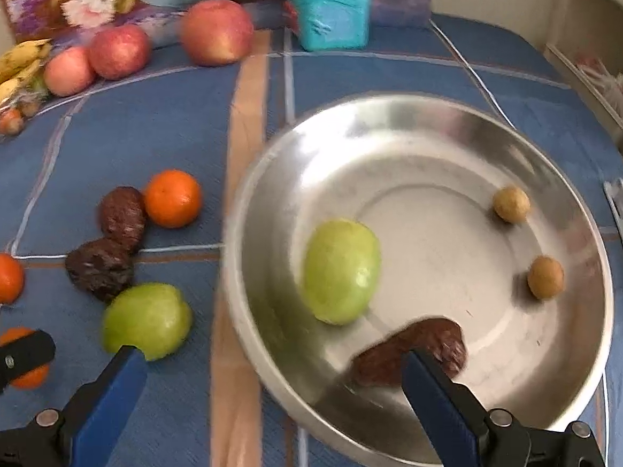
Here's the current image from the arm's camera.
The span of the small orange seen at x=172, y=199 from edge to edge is 3.6 centimeters.
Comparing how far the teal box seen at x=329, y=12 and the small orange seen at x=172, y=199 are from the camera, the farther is the teal box.
